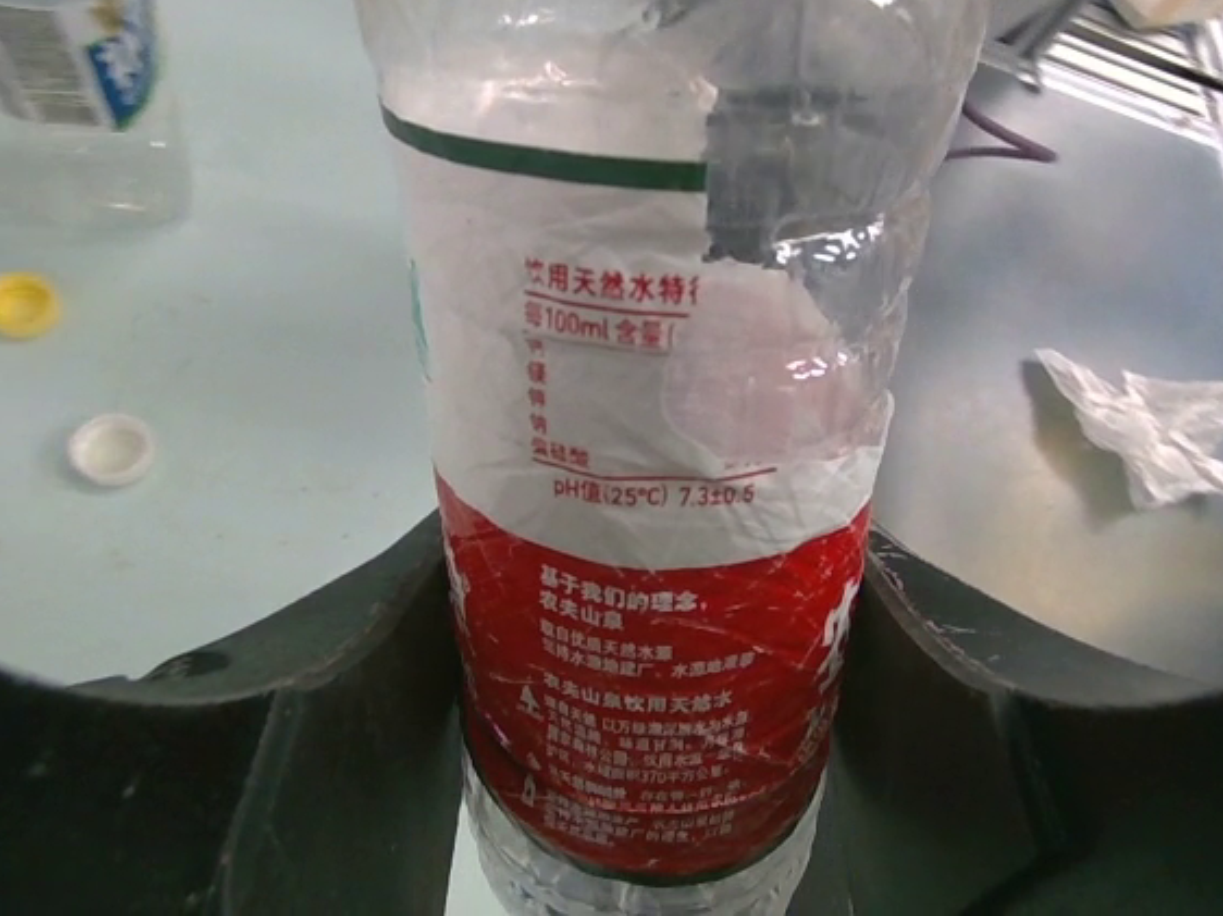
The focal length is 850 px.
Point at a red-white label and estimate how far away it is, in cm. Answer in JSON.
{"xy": [651, 708], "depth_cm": 8.9}
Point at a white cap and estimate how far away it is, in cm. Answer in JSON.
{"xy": [112, 449], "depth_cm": 38.9}
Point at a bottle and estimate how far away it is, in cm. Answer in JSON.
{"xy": [671, 94], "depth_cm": 6.3}
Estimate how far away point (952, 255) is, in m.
0.614
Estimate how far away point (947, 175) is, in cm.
65.2
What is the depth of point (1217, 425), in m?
0.594
